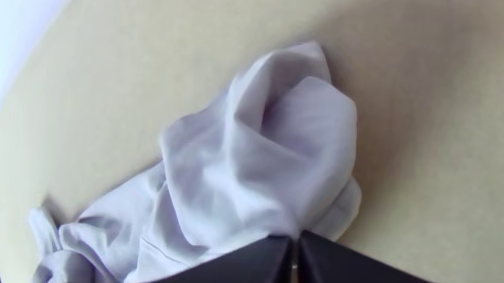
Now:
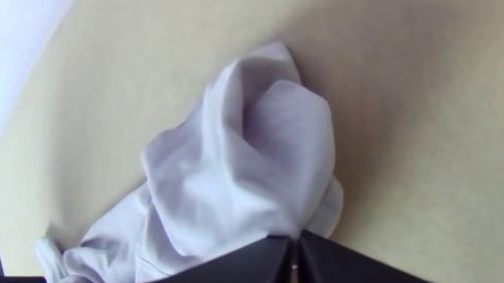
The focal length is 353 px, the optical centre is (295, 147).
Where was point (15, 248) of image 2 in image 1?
[7, 215]
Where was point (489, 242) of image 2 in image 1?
[497, 260]
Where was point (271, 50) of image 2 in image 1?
[306, 48]
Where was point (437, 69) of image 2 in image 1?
[467, 88]
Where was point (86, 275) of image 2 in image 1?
[82, 252]
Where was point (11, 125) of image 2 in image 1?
[16, 90]
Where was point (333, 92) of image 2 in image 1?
[362, 96]
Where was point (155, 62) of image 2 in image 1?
[178, 44]
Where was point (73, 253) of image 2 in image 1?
[69, 228]
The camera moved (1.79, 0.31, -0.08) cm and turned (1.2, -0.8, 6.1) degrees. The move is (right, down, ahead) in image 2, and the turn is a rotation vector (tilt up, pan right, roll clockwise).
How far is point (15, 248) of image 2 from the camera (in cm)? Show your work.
Same point in image 1: (7, 215)
Lens distortion: too large to triangulate
Estimated depth ≈ 52.6 cm
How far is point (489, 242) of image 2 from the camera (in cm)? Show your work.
Same point in image 1: (497, 260)
Lens distortion: too large to triangulate
Estimated depth ≈ 16.8 cm
